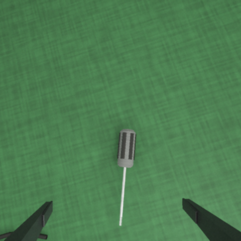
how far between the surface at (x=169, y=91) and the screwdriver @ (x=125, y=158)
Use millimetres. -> 109 millimetres
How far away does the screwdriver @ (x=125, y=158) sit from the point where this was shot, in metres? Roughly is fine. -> 0.27 metres
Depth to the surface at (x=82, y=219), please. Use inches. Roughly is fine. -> 11 inches
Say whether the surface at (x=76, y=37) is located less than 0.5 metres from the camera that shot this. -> Yes
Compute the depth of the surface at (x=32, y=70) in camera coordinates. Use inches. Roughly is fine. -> 13 inches
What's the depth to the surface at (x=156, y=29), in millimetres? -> 324 millimetres
